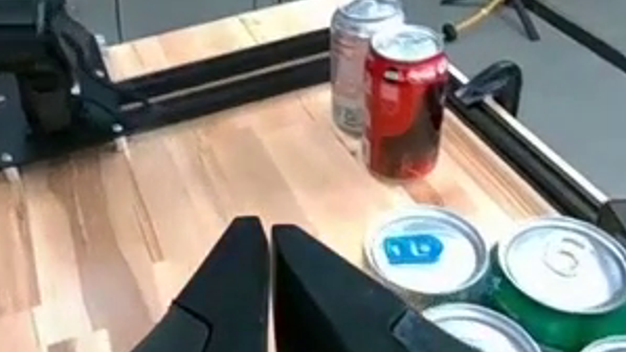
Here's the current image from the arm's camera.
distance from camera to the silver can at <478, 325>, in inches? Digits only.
10.2
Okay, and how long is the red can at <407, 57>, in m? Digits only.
0.130
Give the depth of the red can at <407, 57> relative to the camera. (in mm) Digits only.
525
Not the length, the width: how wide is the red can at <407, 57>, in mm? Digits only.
62
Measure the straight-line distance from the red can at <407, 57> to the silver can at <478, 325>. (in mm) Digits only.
300
